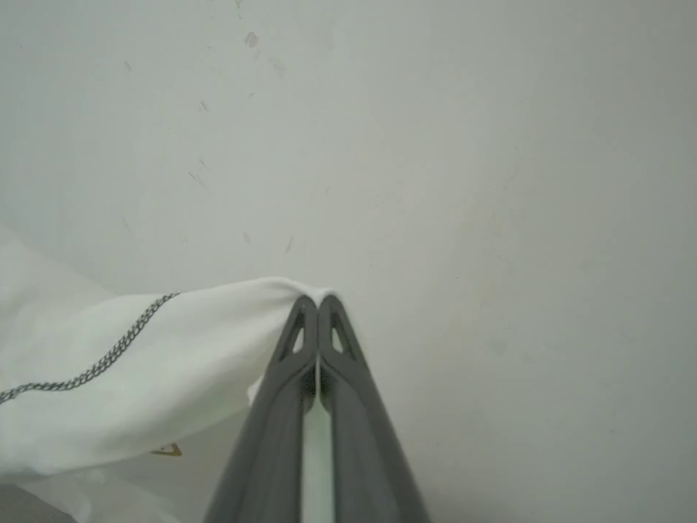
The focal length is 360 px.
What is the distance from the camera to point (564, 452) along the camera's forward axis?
496mm

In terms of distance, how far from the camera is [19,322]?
0.542ft

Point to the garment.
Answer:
[110, 378]

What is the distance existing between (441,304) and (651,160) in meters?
0.264

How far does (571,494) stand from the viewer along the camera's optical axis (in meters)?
0.512

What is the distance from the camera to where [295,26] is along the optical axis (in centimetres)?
40.3

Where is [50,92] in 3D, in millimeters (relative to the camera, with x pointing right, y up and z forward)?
(-425, 242, 467)

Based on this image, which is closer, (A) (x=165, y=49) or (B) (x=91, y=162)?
(A) (x=165, y=49)

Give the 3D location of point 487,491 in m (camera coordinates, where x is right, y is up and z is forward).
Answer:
(0.200, -0.333, 0.532)

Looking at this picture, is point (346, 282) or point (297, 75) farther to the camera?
point (346, 282)

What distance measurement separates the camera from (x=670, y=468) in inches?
18.88

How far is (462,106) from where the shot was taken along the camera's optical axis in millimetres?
398

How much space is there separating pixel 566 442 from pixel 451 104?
17.95 inches

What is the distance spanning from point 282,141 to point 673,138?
416 millimetres

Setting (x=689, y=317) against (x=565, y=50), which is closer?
(x=565, y=50)

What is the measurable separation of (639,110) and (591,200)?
98 mm

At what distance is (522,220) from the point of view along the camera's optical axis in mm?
419

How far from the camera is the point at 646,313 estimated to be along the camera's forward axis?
1.409ft
